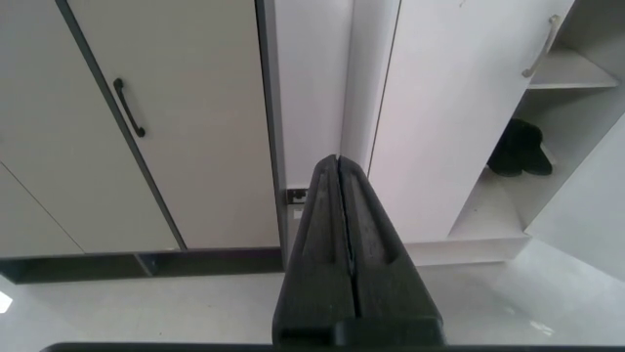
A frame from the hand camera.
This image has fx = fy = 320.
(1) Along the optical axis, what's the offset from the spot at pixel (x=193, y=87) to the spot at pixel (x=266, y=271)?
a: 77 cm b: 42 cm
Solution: b
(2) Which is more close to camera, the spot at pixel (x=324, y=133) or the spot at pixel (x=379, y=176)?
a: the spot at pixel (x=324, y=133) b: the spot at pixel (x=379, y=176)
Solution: b
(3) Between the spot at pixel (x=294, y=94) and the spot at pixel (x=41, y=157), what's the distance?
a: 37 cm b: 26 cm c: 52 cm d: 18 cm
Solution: c
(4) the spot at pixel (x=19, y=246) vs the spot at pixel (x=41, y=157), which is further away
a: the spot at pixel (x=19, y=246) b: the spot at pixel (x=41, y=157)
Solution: a
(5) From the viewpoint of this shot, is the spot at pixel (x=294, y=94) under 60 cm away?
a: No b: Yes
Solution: a
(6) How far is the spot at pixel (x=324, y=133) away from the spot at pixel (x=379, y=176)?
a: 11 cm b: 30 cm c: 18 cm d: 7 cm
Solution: b
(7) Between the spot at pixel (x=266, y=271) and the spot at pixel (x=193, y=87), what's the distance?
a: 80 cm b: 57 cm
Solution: b
